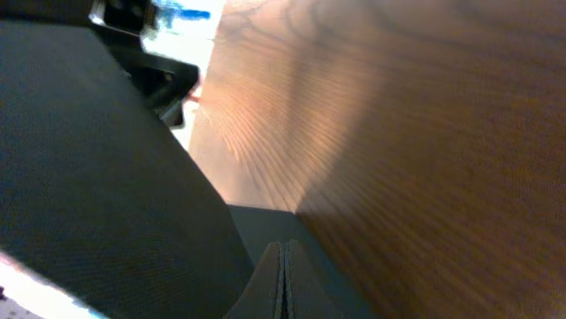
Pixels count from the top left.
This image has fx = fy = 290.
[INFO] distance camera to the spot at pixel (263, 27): 0.49 m.
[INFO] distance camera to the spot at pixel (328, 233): 0.26 m.
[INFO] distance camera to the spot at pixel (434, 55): 0.19 m.
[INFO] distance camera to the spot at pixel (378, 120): 0.23 m.
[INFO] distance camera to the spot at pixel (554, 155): 0.13 m.
